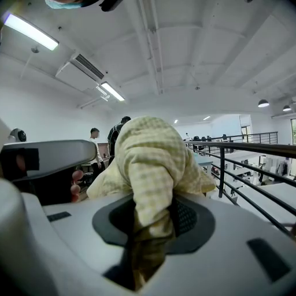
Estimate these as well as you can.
**Question:** Estimate the true distance between the point at (197, 81) and the point at (131, 114). I need it in centimetres.
**Answer:** 324 cm

**Question:** Estimate the camera's range to the point at (131, 114). I need it in centimetres.
**Answer:** 393 cm

**Question:** Please report the distance between the lens and the point at (232, 103). I need it in centimetres.
**Answer:** 284 cm

**Question:** how far between the point at (232, 103) and the point at (137, 78)
I need it in centimetres.
**Answer:** 445 cm

